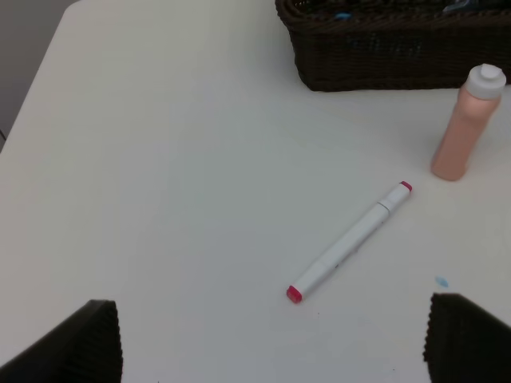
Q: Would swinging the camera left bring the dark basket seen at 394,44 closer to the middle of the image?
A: no
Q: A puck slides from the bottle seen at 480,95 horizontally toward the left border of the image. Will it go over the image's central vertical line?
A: yes
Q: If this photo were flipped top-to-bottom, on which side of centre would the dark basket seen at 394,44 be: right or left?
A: right
